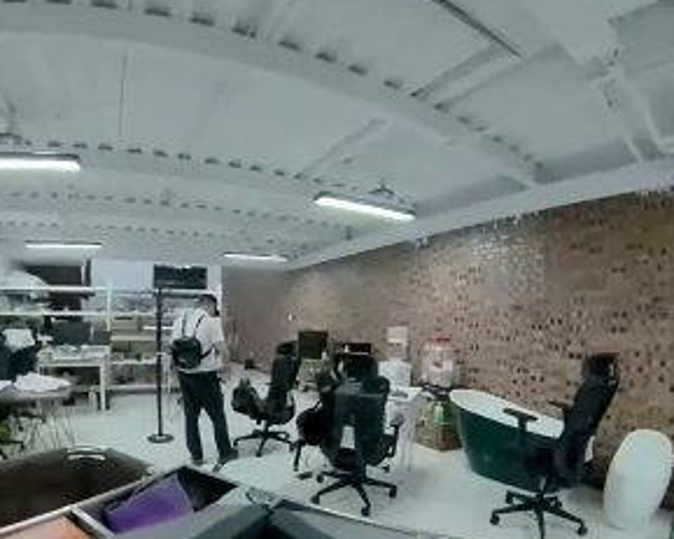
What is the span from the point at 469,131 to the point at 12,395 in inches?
165.59

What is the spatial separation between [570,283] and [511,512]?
6.615ft

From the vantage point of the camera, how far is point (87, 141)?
2.577 metres

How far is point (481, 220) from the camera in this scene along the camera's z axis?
3.832m

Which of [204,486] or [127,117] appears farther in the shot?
[127,117]

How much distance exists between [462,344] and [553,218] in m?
1.595

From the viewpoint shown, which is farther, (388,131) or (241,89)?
(388,131)

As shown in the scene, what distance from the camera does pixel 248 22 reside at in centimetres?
172.3

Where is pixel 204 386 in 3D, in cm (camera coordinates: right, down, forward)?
(-114.6, 100.1, 279.6)

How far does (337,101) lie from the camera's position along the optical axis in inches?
99.00

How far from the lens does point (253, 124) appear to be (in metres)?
2.743

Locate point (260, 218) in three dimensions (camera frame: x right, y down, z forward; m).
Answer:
(-1.066, -0.742, 4.942)

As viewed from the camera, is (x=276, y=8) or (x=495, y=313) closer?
(x=276, y=8)

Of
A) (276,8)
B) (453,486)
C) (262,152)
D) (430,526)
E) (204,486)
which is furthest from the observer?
(262,152)

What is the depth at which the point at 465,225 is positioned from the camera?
13.086 ft

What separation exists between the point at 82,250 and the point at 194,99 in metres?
3.427

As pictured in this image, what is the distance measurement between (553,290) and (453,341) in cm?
124.2

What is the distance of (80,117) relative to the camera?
2.244 metres

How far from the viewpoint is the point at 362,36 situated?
1894mm

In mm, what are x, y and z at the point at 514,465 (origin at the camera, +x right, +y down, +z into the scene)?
(1527, 1536, 2550)

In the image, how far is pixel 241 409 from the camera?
3242 mm

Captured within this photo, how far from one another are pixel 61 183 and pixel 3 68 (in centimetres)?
208.9

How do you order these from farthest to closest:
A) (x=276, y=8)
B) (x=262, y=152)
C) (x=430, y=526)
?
1. (x=262, y=152)
2. (x=430, y=526)
3. (x=276, y=8)
